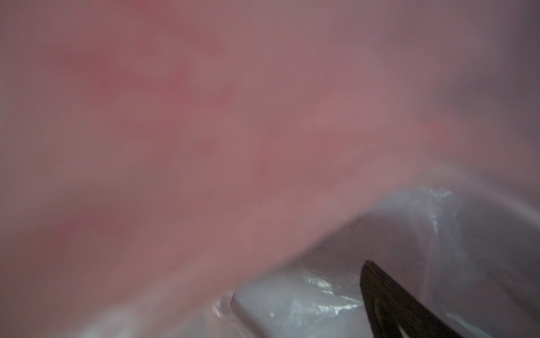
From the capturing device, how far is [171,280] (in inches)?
3.50

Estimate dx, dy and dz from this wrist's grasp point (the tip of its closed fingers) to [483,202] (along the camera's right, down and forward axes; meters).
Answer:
(0.110, -0.032, 0.001)

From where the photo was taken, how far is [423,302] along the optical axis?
103 mm

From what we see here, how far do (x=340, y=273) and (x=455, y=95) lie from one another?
0.122 metres

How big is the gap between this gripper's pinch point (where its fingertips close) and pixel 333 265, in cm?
6.3

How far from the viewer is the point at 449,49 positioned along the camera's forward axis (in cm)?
11.4

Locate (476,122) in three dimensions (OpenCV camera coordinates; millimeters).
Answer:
(113, -21, 102)

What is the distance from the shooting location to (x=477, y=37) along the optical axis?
0.351 ft

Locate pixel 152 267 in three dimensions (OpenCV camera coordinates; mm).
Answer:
(-96, 82, 160)

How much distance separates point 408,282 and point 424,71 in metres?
0.119

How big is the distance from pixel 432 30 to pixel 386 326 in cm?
15.9

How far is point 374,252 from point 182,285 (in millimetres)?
145

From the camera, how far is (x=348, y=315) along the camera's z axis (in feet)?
0.399

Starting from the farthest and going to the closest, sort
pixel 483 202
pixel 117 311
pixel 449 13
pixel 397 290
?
pixel 117 311 → pixel 449 13 → pixel 483 202 → pixel 397 290

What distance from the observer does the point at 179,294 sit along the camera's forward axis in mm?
153

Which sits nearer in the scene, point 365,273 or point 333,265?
point 365,273

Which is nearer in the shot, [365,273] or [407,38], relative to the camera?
[365,273]

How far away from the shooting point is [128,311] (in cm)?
6.5

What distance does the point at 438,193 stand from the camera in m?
0.106

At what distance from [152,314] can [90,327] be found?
14.5 centimetres

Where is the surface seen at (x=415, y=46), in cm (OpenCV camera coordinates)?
(9.8, -7.2, 12.4)

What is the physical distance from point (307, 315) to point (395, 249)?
0.248 ft

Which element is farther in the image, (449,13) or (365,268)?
(449,13)

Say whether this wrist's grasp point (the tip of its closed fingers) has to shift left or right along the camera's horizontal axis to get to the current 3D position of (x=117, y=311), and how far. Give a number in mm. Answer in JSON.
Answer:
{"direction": "left", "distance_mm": 123}

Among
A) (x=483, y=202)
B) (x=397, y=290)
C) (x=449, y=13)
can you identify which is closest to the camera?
(x=397, y=290)

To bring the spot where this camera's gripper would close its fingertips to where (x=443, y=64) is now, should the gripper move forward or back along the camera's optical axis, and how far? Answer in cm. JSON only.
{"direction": "forward", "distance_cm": 2.0}

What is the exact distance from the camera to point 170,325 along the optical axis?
0.158 meters
